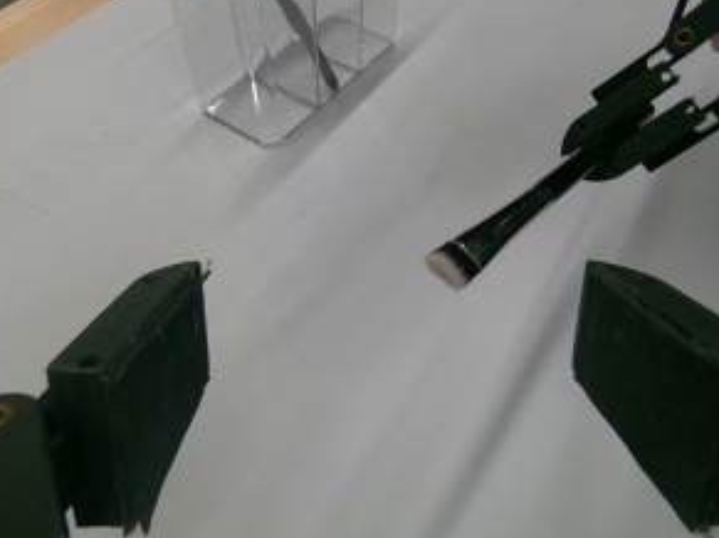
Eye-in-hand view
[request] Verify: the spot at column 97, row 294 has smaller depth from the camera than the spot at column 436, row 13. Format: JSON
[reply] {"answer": true}
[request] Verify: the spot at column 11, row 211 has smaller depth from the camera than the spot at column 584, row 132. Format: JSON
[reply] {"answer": false}
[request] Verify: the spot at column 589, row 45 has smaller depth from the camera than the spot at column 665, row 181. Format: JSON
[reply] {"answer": false}
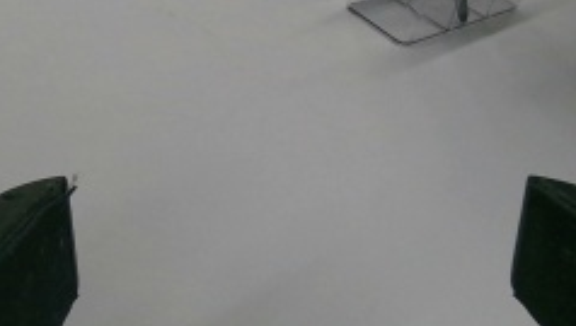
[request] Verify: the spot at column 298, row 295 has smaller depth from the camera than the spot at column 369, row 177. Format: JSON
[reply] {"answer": true}
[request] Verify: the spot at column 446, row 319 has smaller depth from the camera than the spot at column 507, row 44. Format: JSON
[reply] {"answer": true}
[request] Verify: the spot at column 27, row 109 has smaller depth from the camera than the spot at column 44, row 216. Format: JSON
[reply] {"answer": false}
